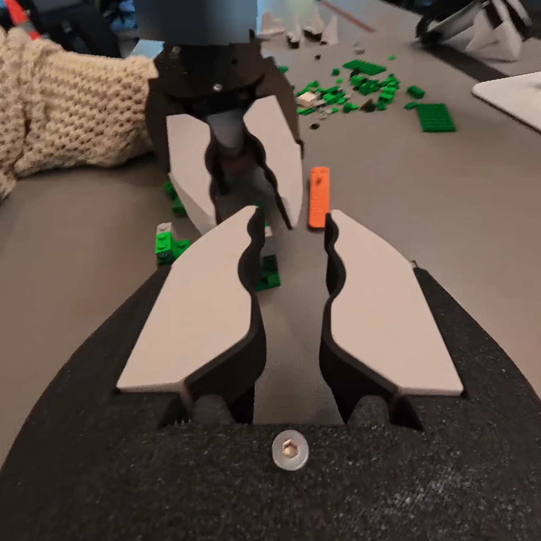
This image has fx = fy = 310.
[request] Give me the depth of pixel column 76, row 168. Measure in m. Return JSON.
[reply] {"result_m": 0.345}
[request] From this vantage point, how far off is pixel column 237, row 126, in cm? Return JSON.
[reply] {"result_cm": 22.3}
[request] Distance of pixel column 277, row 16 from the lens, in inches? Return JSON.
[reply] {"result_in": 34.9}
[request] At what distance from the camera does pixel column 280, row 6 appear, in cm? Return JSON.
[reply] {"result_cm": 97.8}
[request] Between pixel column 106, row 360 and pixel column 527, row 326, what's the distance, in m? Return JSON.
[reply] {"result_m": 0.205}
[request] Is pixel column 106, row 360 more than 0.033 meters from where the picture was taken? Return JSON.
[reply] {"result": true}
